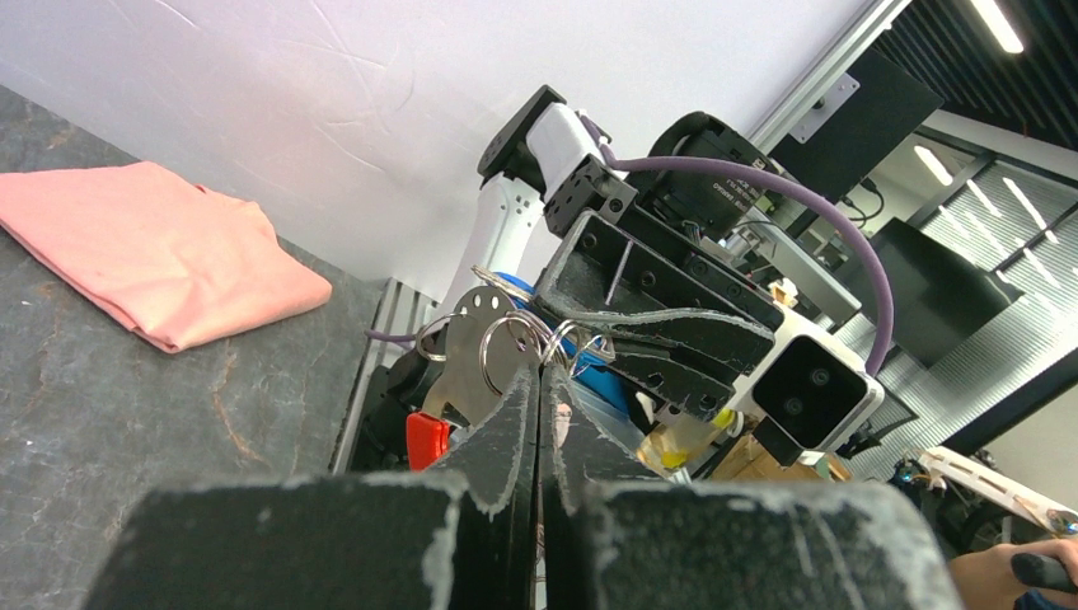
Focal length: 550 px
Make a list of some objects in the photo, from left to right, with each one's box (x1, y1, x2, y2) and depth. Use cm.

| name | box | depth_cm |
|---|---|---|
| pink cloth | [0, 163, 332, 353] | 53.4 |
| black monitor | [770, 50, 942, 201] | 81.8 |
| black monitor | [836, 220, 1023, 366] | 383.4 |

